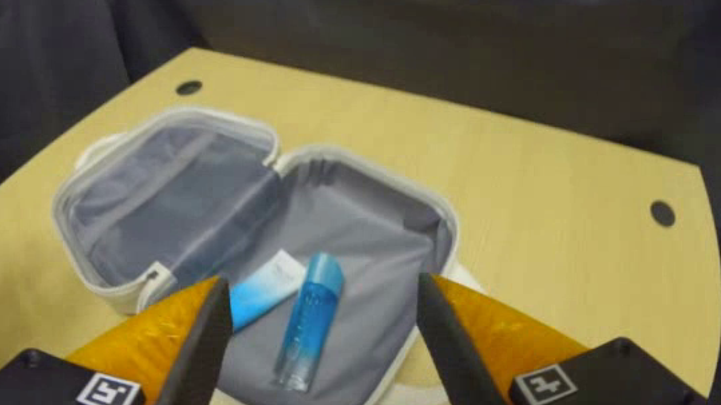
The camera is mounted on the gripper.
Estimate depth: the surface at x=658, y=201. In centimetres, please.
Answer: 48.3 centimeters
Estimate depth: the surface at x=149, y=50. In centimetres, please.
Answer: 73.0 centimeters
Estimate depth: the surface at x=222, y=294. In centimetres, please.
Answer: 15.0 centimeters
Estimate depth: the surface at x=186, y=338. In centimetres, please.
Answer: 11.2 centimeters
